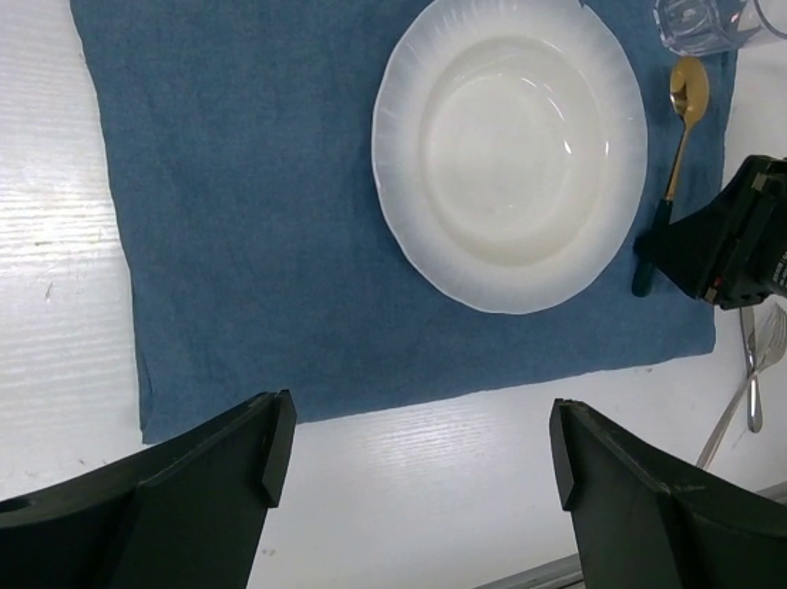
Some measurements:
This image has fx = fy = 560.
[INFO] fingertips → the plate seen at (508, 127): 29.4 centimeters
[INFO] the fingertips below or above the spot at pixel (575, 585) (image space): above
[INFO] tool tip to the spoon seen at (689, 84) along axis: 35.2 centimeters
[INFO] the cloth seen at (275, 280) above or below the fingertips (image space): above
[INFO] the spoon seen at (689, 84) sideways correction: 19.7 centimeters right
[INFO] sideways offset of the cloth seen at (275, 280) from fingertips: 9.7 centimeters left
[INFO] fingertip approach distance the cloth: 16.5 centimeters
